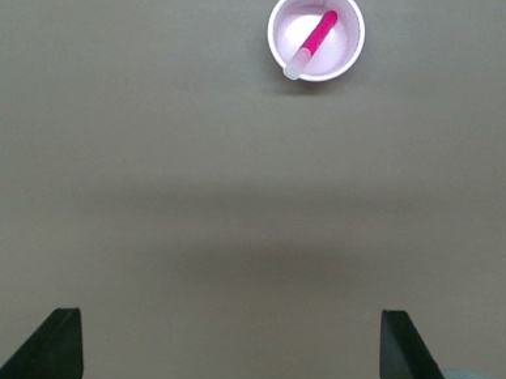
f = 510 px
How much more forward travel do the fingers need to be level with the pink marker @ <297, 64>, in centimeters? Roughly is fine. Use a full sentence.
Projected onto the approach axis, the distance from the fingertips to the pink marker @ <297, 64> comes to 32 centimeters.
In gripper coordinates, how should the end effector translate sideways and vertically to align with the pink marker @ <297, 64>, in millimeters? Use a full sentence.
To line the gripper up with the pink marker @ <297, 64> in its own frame, it should move 40 millimeters to the right and 96 millimeters up.
